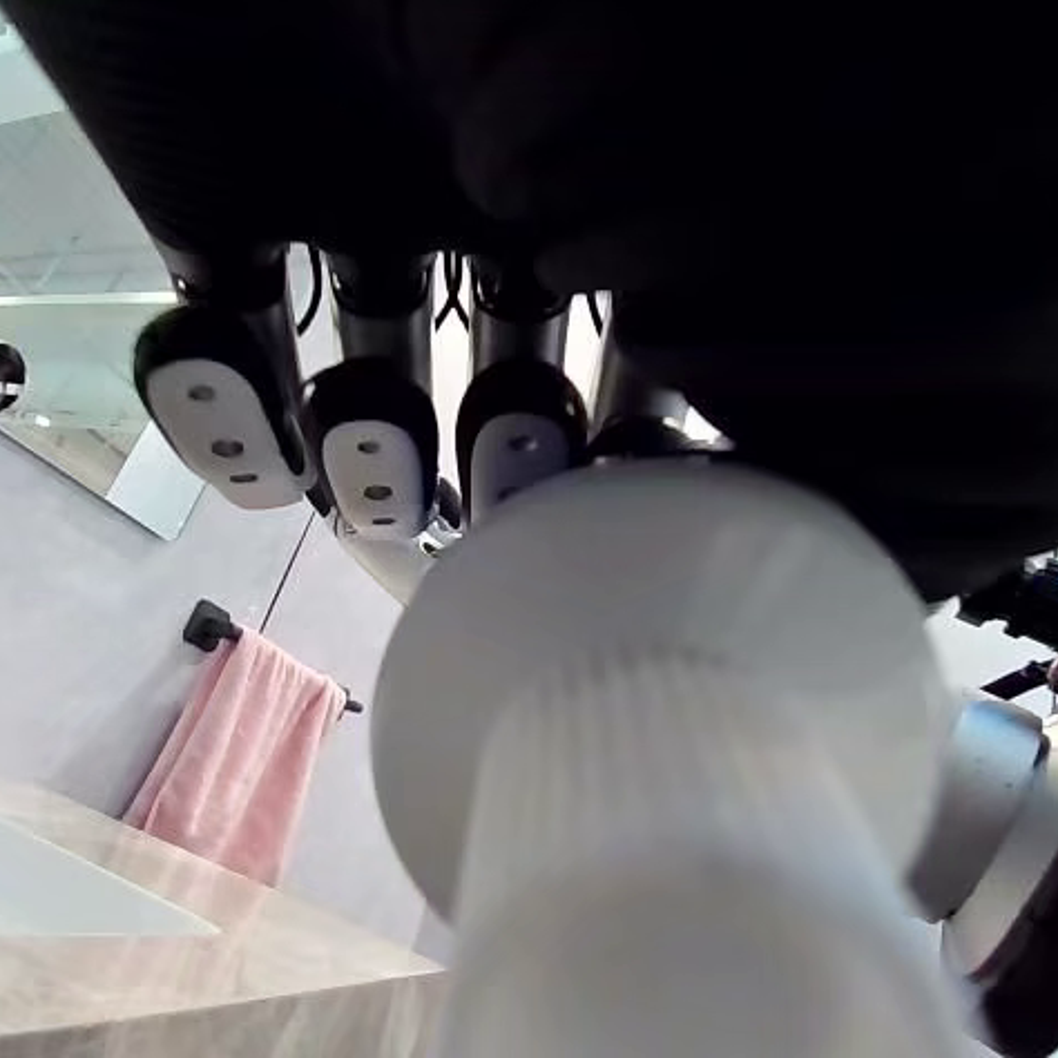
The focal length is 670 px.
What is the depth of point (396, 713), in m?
0.080
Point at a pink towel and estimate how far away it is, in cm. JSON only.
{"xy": [222, 795], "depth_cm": 81.6}
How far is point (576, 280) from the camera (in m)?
0.061
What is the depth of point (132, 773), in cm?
77.1
